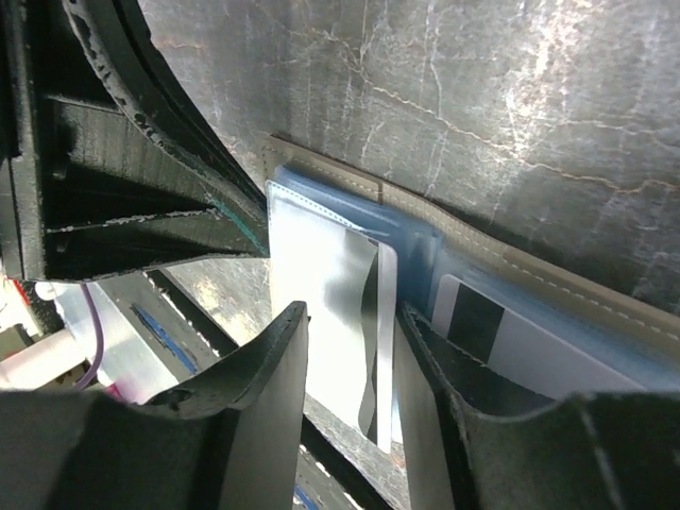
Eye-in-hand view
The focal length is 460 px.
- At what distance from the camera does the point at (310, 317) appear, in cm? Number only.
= 16.6
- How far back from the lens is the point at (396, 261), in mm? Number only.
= 129
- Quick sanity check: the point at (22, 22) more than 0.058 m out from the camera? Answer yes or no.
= Yes
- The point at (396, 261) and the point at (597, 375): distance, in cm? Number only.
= 5.7
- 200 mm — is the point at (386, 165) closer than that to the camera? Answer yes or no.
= Yes
